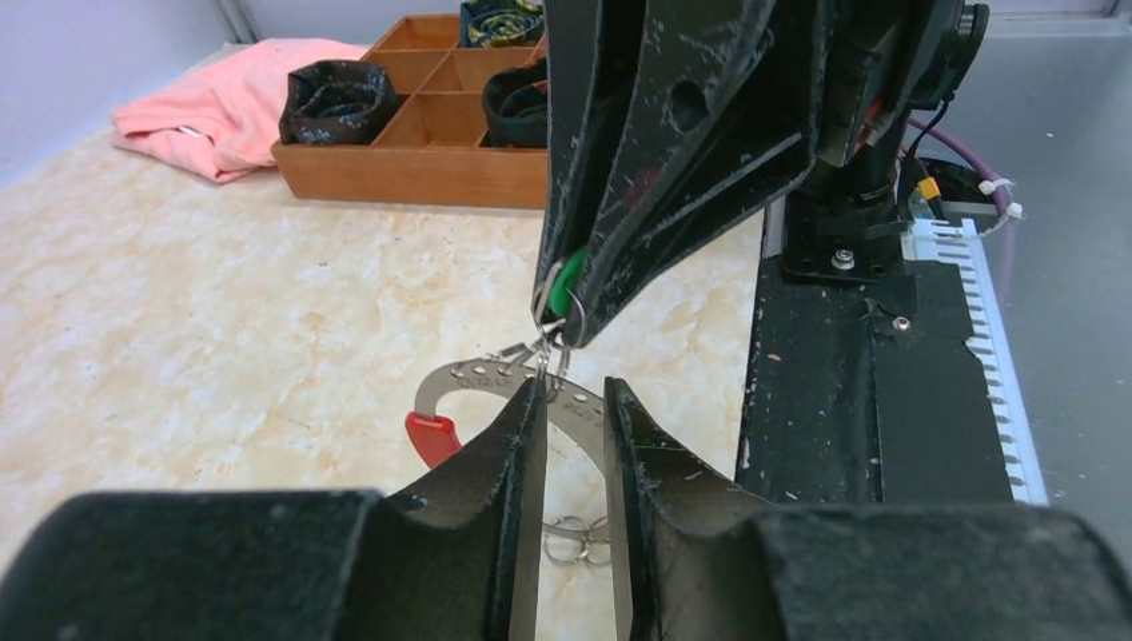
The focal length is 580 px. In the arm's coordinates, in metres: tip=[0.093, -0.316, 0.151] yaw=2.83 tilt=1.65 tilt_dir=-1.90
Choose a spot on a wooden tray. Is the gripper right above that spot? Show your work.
Wooden tray: pixel (426, 166)
Where the gripper would land: (577, 405)
Offset right in the image ≈ -0.122 m
Offset up in the image ≈ 0.291 m
Image right, in the arm's axes = (cos(yaw), sin(yaw)) = (cos(2.83), sin(2.83)) = (-0.952, 0.307)
Image up, in the arm's axes = (-sin(yaw), cos(yaw)) = (-0.307, -0.952)
Move = offset right × image right + offset up × image up = -0.122 × (-0.952, 0.307) + 0.291 × (-0.307, -0.952) = (0.027, -0.314) m
Goal = tip + move = (0.093, -0.316) + (0.027, -0.314) = (0.120, -0.630) m
Length of the move = √(0.027² + (-0.314)²) = 0.315 m
Lined up (within 0.02 m)? 0.315 ≥ 0.02, so no
